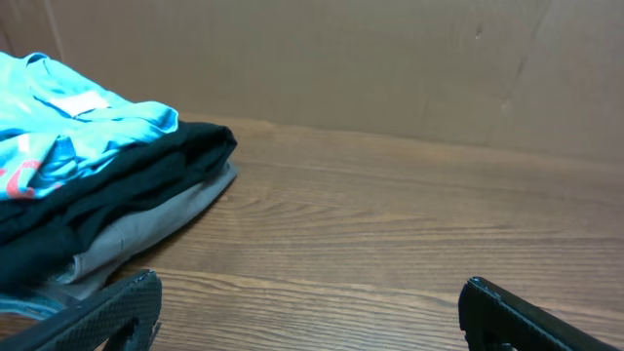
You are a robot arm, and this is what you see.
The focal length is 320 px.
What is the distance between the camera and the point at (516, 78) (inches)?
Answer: The camera is 23 inches from the point at (516, 78).
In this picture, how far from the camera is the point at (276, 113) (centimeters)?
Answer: About 61 centimeters from the camera.
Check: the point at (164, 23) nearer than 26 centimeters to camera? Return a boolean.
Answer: false
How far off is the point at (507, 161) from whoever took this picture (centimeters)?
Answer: Approximately 59 centimeters.
